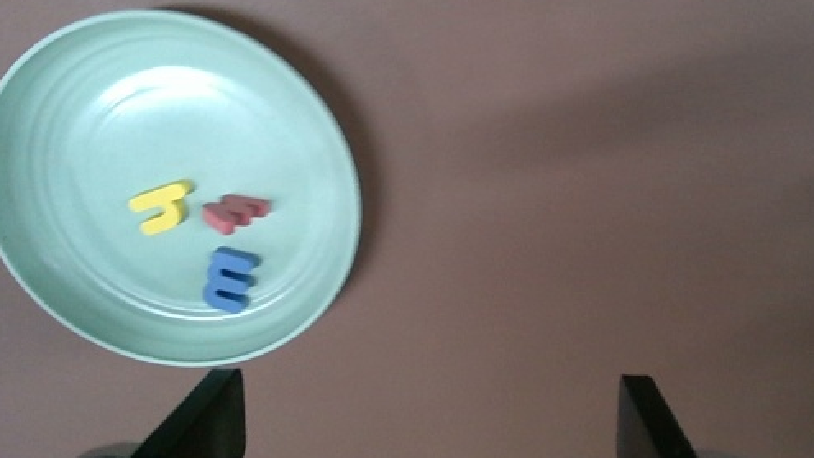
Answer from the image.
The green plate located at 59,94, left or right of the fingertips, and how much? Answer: 20.5 cm left
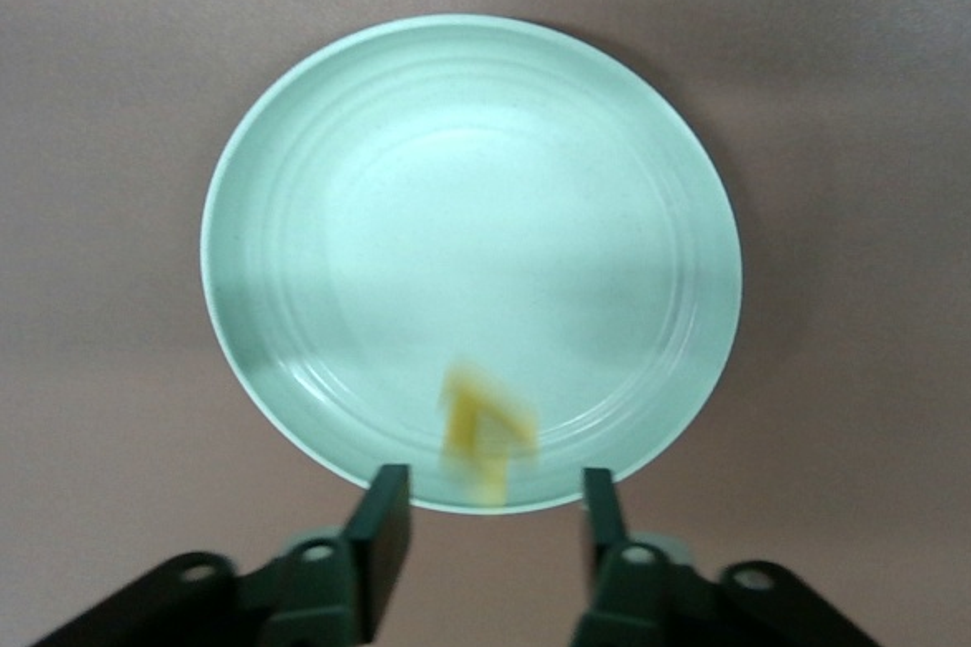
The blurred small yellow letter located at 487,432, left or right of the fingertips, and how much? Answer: 1.1 cm left
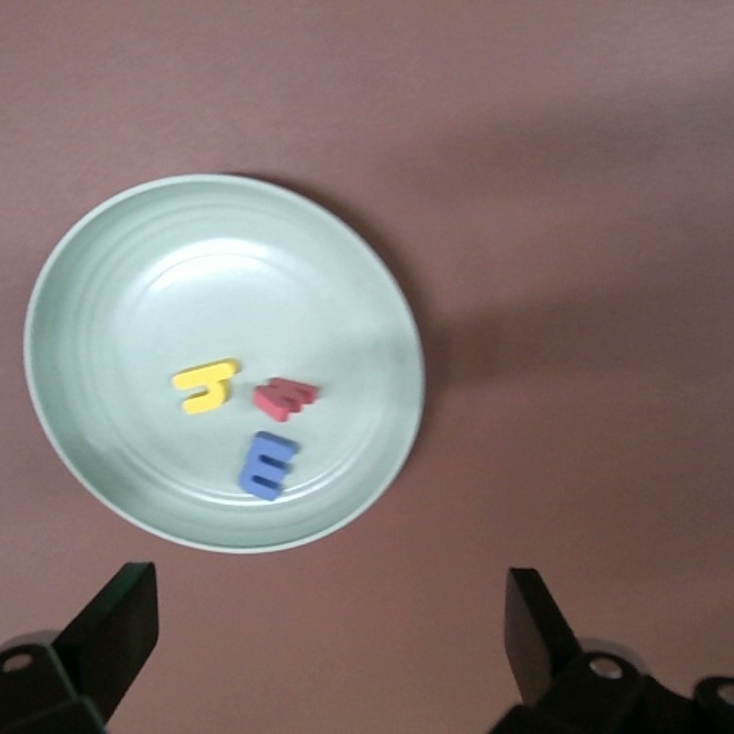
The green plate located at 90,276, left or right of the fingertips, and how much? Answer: 12.8 cm left
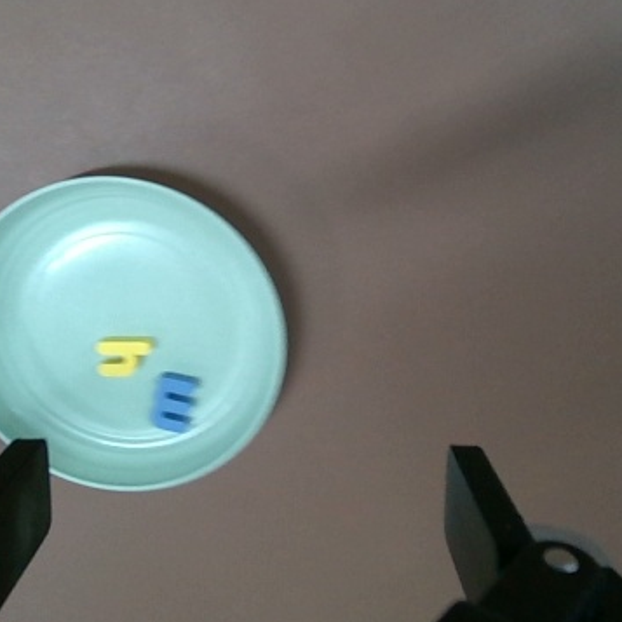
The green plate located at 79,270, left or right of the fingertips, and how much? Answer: 12.0 cm left
